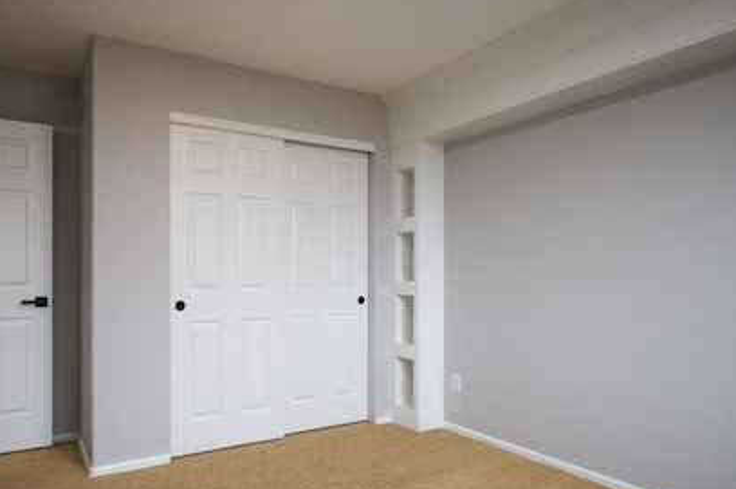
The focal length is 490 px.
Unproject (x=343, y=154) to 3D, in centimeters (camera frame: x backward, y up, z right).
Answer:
(-370, 65, -21)

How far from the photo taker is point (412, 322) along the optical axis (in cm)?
377

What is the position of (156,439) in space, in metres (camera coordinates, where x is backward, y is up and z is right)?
(-2.58, -1.13, -1.23)

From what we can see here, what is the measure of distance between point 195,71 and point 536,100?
77.1 inches

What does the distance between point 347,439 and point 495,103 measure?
2.31m

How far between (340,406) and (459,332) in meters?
1.01

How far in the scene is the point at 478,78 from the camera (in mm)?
3165

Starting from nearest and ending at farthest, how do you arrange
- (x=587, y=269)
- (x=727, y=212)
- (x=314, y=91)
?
(x=727, y=212) → (x=587, y=269) → (x=314, y=91)

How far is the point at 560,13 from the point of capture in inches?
107

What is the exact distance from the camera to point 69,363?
293 cm

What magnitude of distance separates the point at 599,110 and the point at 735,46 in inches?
24.4

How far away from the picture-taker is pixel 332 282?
3.57 meters

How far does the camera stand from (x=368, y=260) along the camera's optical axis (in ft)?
12.3

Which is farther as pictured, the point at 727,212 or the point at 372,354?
the point at 372,354

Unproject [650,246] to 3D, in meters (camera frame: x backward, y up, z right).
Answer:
(-2.63, -0.03, 1.36)

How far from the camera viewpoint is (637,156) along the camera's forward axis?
8.91 ft

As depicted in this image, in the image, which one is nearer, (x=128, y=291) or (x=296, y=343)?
(x=128, y=291)

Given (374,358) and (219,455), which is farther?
(374,358)

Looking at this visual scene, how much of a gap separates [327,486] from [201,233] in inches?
64.6

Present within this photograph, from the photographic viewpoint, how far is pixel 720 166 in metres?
2.44

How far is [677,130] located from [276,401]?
2641 mm

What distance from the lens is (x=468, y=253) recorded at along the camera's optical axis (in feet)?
11.6

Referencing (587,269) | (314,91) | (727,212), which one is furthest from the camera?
(314,91)
